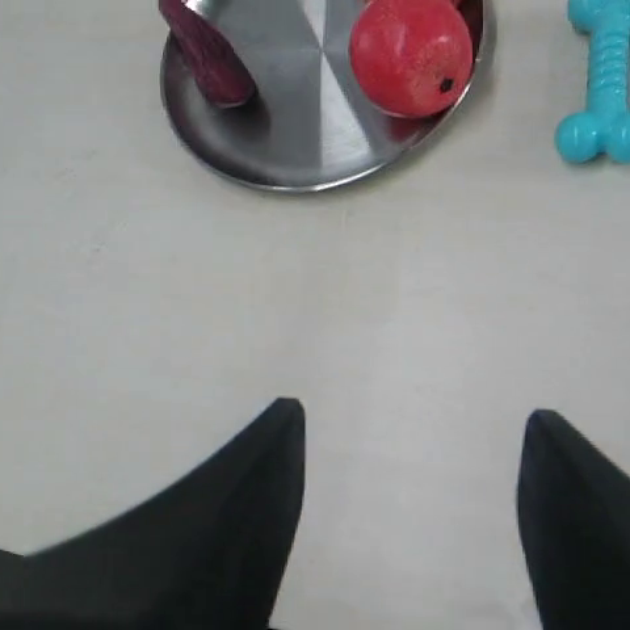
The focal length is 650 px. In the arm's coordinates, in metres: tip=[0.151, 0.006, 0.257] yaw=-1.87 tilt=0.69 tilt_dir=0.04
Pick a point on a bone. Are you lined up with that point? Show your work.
Bone: pixel (610, 79)
Spot straight below the gripper: (514, 478)
Offset right in the picture: about 0.069 m
Offset up in the picture: about 0.246 m
Picture right, in the arm's axes = (cos(yaw), sin(yaw)) = (cos(-1.87), sin(-1.87)) = (-0.295, -0.956)
Picture up, in the arm's axes = (-sin(yaw), cos(yaw)) = (0.956, -0.295)
Move = offset right * picture right + offset up * picture up = 0.069 * (-0.295, -0.956) + 0.246 * (0.956, -0.295) = (0.215, -0.139) m
New position = tip + move = (0.151, 0.006) + (0.215, -0.139) = (0.366, -0.133) m
Distance to move = sqrt(0.215^2 + (-0.139)^2) = 0.256 m
Lined up (within 0.02 m)? 0.256 >= 0.02, so no
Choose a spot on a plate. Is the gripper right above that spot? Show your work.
Plate: pixel (298, 146)
Spot straight below the gripper: (514, 478)
Offset right in the picture: about -0.151 m
Offset up in the picture: about 0.234 m
Picture right, in the arm's axes = (cos(yaw), sin(yaw)) = (cos(-1.87), sin(-1.87)) = (-0.295, -0.956)
Picture up, in the arm's axes = (-sin(yaw), cos(yaw)) = (0.956, -0.295)
Move = offset right * picture right + offset up * picture up = -0.151 * (-0.295, -0.956) + 0.234 * (0.956, -0.295) = (0.268, 0.075) m
New position = tip + move = (0.151, 0.006) + (0.268, 0.075) = (0.419, 0.081) m
Distance to move = sqrt(0.268^2 + 0.075^2) = 0.278 m
Lined up (within 0.02 m)? 0.278 >= 0.02, so no
